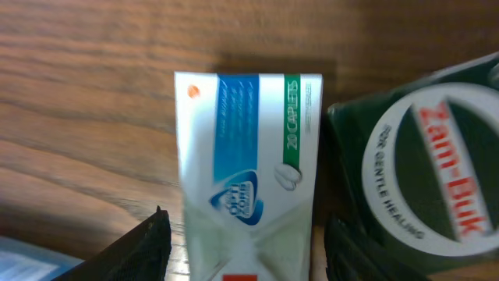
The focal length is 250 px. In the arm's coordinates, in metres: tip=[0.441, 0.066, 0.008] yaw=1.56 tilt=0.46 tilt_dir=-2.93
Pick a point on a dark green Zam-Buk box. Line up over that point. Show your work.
Dark green Zam-Buk box: at (416, 133)
Where the gripper would land: (246, 232)
Gap right in the picture ≈ 0.057 m
Gap up in the picture ≈ 0.038 m
Picture right, in the arm's axes = (cos(yaw), sin(yaw)) = (cos(1.56), sin(1.56)) = (0.011, 1.000)
Picture up, in the arm's axes = (-sin(yaw), cos(yaw)) = (-1.000, 0.011)
Move = gap right * picture right + gap up * picture up = 0.057 * (0.011, 1.000) + 0.038 * (-1.000, 0.011) = (-0.037, 0.057) m
Goal = tip + move = (0.441, 0.066) + (-0.037, 0.057) = (0.404, 0.123) m
Length of the move = sqrt((-0.037)^2 + 0.057^2) = 0.068 m
Already lined up (within 0.02 m)? 0.068 >= 0.02, so no
